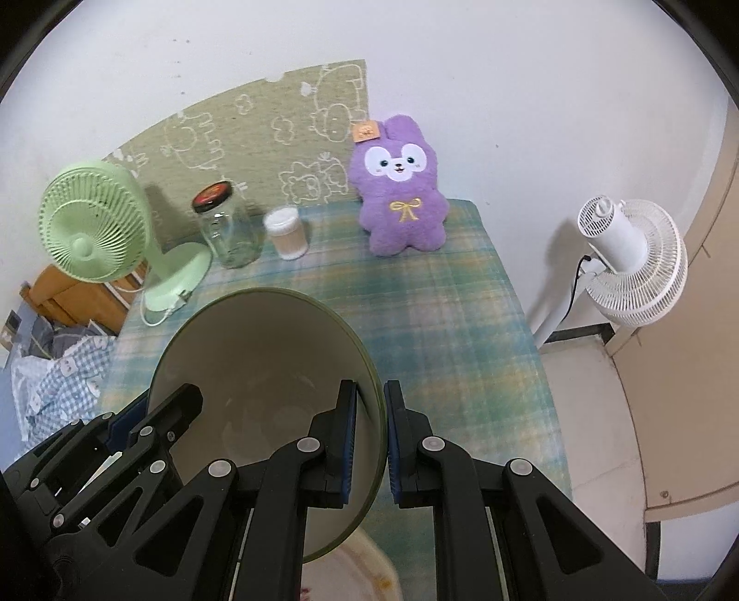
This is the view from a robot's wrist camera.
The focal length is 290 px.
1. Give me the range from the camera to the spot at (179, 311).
16.5 inches
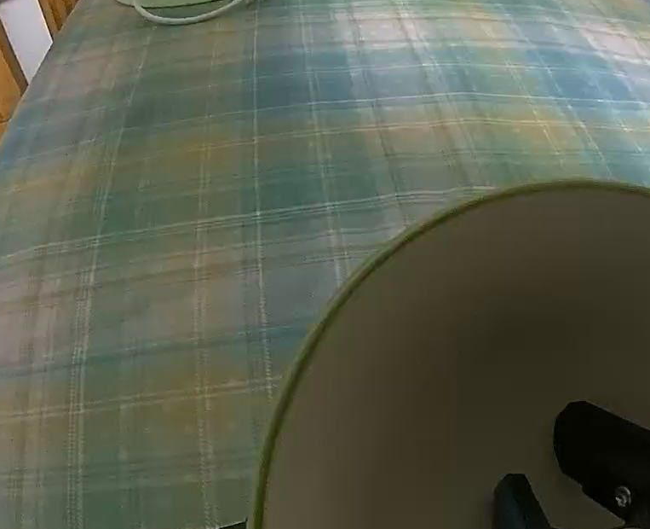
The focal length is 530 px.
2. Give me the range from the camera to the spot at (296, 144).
9.9 inches
